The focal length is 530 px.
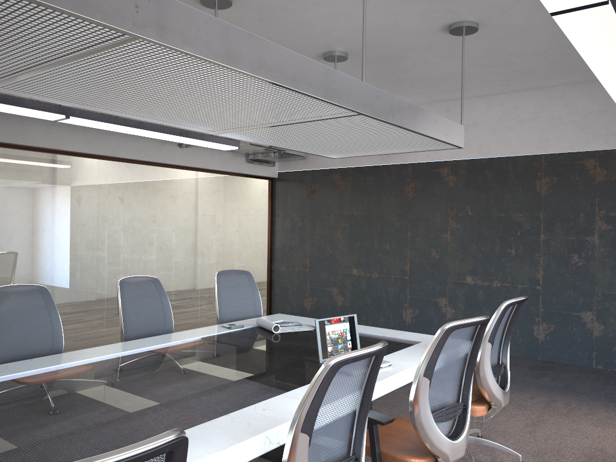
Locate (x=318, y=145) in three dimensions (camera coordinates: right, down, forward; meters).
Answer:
(0.09, -0.76, 4.74)

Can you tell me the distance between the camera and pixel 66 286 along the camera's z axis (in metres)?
6.32

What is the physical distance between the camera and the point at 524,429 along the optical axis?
4263 mm

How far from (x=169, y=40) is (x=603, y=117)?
571cm

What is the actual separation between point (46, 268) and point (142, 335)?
2.57m

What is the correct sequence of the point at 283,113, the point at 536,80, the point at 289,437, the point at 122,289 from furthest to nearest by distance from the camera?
the point at 536,80 > the point at 122,289 > the point at 283,113 > the point at 289,437

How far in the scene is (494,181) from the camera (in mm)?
6934

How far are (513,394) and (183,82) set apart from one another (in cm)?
427

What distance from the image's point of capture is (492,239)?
6.95m

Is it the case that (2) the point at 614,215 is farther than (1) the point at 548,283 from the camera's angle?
No

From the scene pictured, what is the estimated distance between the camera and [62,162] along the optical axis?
627 centimetres

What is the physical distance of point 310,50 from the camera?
532 cm

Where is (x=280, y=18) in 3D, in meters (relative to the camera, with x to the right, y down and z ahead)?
(-0.23, -1.80, 4.52)

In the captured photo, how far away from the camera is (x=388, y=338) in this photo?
4.06 meters

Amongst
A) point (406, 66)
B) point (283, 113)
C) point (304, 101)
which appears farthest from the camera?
point (406, 66)

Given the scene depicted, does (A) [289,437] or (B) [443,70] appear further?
(B) [443,70]

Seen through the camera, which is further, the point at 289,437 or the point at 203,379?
the point at 203,379

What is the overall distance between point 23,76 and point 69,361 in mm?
1679

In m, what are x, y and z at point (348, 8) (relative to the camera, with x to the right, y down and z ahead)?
(0.33, -1.79, 4.29)

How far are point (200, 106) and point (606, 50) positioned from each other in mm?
2195

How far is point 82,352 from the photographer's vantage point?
3476mm

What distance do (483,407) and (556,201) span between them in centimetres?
388

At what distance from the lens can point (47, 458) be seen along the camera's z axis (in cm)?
190
